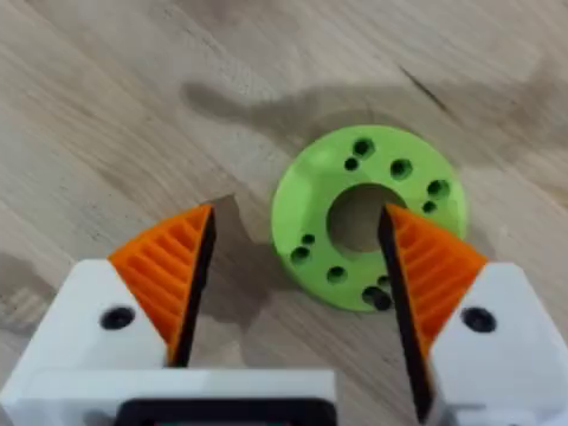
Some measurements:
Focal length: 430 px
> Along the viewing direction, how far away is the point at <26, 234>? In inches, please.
9.4
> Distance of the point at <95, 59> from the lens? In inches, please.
8.6
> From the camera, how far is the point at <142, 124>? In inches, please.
8.8
